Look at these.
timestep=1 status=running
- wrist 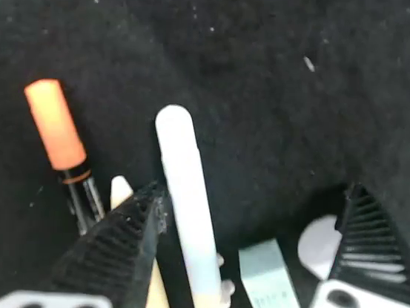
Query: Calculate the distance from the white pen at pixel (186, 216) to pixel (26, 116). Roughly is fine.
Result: 0.06 m
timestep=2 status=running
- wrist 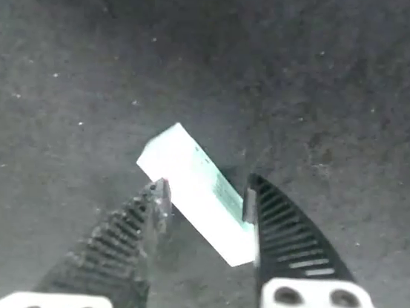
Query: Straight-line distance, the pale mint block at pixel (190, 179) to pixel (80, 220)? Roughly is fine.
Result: 0.06 m
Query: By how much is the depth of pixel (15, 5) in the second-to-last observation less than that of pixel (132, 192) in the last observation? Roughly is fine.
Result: 0.04 m
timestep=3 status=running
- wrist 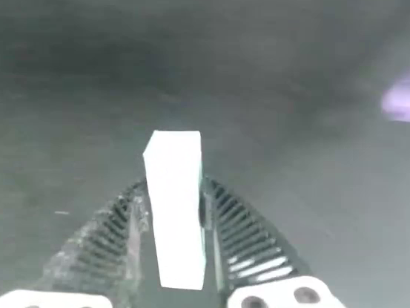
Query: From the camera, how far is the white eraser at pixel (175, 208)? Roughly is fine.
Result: 0.12 m
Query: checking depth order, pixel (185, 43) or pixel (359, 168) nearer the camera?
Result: Pixel (185, 43)
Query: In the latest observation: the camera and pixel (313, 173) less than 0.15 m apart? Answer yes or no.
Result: No
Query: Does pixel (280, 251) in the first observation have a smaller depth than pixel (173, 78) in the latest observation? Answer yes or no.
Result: Yes
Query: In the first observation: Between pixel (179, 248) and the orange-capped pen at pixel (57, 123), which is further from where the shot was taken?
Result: Pixel (179, 248)
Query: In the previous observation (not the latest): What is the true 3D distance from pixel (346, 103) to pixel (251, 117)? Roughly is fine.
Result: 0.03 m
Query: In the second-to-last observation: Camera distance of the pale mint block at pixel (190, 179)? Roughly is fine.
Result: 0.12 m
